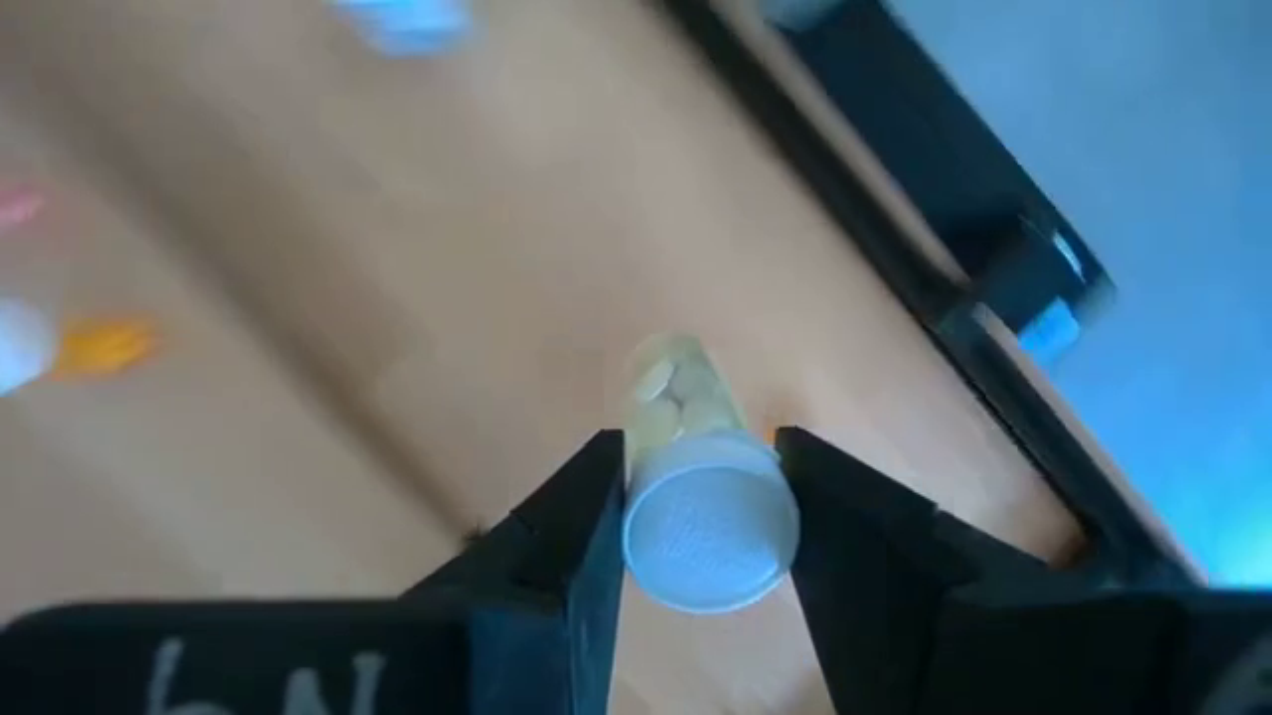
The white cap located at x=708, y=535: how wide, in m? I'd put it at 0.024 m.
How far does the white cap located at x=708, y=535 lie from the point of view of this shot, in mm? 89 mm, roughly.
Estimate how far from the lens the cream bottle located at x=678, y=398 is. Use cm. I'd say 11.9 cm.
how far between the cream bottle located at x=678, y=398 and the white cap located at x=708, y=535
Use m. Roughly 0.034 m in a straight line.
